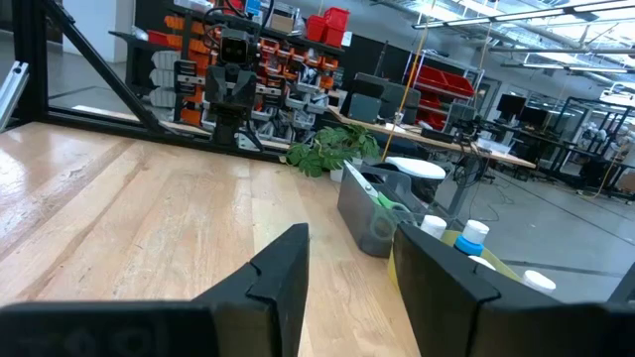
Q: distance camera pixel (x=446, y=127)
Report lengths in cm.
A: approx. 233.5 centimeters
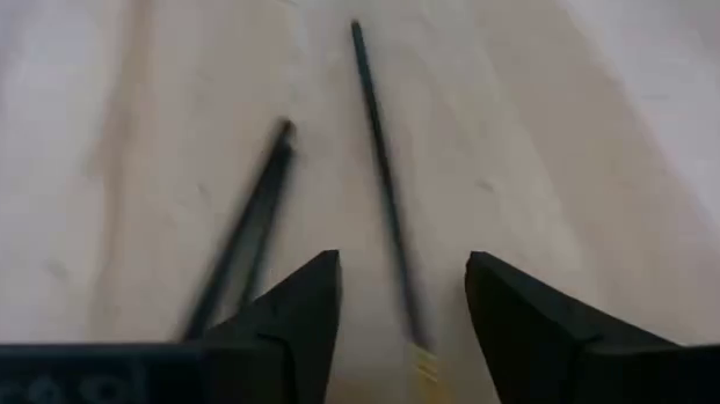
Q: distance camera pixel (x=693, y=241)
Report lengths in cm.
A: approx. 11.8 centimeters
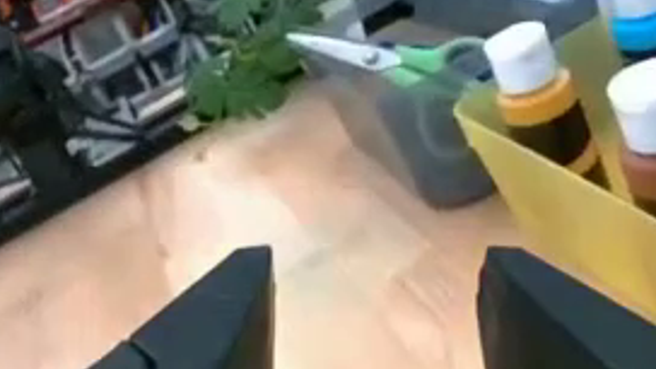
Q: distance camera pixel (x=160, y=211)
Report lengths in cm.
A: approx. 55.3 centimeters
